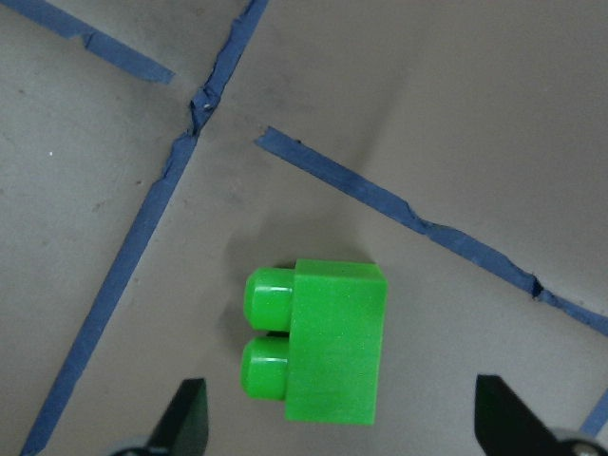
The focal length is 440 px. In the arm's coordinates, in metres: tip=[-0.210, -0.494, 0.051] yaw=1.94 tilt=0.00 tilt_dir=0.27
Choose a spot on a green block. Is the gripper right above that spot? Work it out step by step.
Green block: pixel (328, 303)
Where the gripper would land: (336, 370)
Offset right in the picture ≈ -0.003 m
Offset up in the picture ≈ 0.028 m
Picture right, in the arm's axes = (cos(yaw), sin(yaw)) = (cos(1.94), sin(1.94)) = (-0.361, 0.933)
Picture up, in the arm's axes = (-sin(yaw), cos(yaw)) = (-0.933, -0.361)
Move = offset right × picture right + offset up × picture up = -0.003 × (-0.361, 0.933) + 0.028 × (-0.933, -0.361) = (-0.025, -0.013) m
New position = tip + move = (-0.210, -0.494) + (-0.025, -0.013) = (-0.235, -0.507) m
Distance to move = √((-0.025)² + (-0.013)²) = 0.028 m
Lined up (within 0.02 m)? 0.028 ≥ 0.02, so no
